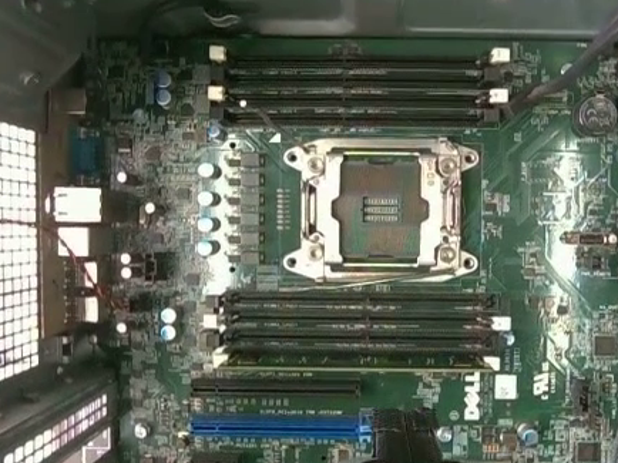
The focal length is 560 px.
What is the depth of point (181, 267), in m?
0.302
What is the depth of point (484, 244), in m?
0.301
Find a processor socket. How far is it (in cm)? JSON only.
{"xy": [379, 197], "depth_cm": 29.8}
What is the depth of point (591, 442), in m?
0.302
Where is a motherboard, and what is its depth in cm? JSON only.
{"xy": [351, 241], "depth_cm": 29.8}
